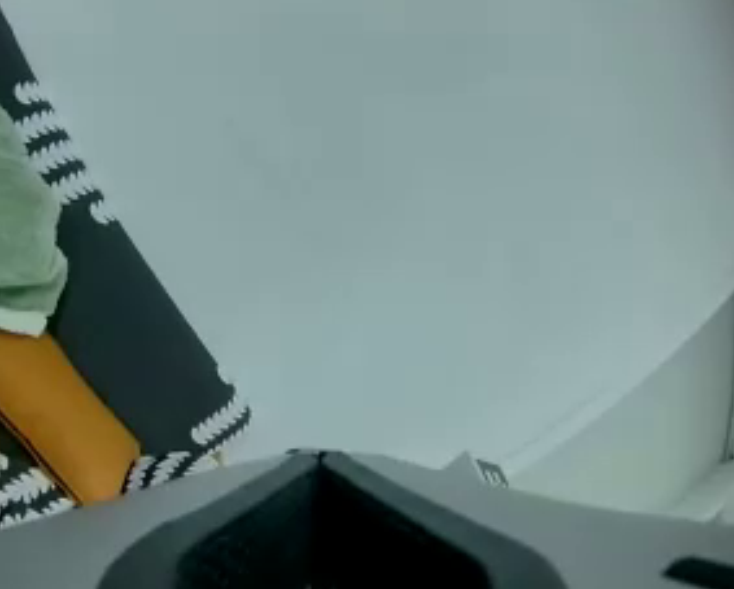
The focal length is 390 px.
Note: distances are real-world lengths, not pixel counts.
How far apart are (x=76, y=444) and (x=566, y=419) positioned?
3.848 ft

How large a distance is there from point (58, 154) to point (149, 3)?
0.315 m

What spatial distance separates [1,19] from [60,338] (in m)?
0.595

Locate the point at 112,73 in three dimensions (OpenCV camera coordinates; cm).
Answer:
(-44.0, -38.9, 54.2)

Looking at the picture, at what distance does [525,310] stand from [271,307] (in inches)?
23.14

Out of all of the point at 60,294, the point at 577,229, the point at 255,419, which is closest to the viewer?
the point at 60,294

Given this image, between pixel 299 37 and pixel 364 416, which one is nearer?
pixel 299 37

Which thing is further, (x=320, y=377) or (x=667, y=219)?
(x=667, y=219)

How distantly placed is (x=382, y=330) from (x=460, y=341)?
19.2 centimetres

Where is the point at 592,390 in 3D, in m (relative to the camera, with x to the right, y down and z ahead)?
(0.656, 0.280, 1.067)

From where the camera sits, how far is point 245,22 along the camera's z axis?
0.582 meters

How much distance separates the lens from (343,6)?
0.619 metres

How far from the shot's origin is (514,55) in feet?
2.422

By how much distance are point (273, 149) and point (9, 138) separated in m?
0.448

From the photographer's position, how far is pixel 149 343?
63.1 cm

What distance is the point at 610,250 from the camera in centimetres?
95.1

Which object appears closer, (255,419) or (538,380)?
(255,419)

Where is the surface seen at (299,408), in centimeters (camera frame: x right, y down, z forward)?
(-14.3, 24.9, 82.5)

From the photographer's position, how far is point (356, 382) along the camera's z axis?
33.21 inches

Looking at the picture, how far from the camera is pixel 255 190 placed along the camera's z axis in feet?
2.213

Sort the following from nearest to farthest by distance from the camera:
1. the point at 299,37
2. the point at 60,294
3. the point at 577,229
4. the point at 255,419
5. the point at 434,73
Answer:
the point at 60,294
the point at 299,37
the point at 434,73
the point at 255,419
the point at 577,229

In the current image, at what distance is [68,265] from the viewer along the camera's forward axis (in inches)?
20.84

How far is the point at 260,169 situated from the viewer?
667 mm
